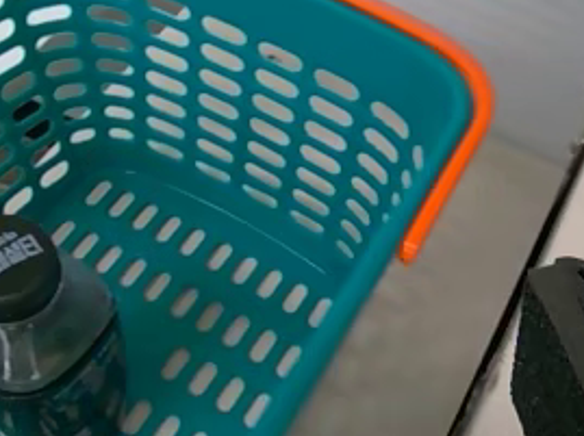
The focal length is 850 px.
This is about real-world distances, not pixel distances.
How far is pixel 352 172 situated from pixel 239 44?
89mm

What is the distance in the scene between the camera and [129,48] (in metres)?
0.477

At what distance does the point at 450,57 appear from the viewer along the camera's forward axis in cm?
36.2

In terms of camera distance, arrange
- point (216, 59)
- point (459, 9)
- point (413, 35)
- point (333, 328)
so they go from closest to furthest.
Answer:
point (333, 328) → point (413, 35) → point (216, 59) → point (459, 9)

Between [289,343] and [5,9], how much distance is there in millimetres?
238

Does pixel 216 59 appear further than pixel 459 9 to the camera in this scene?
No

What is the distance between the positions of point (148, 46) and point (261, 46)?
73 millimetres

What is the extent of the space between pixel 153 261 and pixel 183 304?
34mm

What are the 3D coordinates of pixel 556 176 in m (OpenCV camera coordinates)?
(0.181, -0.028, 0.578)

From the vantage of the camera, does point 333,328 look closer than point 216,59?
Yes

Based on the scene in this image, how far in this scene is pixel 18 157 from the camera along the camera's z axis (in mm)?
483

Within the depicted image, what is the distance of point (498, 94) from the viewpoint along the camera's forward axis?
0.791 m

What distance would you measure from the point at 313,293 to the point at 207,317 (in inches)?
2.56

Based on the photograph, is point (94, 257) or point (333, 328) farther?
point (94, 257)

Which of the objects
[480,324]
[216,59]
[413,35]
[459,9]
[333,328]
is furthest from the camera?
[459,9]

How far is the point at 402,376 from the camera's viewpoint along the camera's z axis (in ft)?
1.603

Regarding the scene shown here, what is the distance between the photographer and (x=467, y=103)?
34.1 centimetres

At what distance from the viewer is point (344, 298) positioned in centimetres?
27.8

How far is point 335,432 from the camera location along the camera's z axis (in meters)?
0.468

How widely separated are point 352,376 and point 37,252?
0.731 ft

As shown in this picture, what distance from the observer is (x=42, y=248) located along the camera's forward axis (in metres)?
0.325

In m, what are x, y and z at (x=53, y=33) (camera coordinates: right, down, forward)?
(-0.130, -0.100, 0.460)

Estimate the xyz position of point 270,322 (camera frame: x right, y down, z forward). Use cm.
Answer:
(-1.3, 6.1, 49.8)
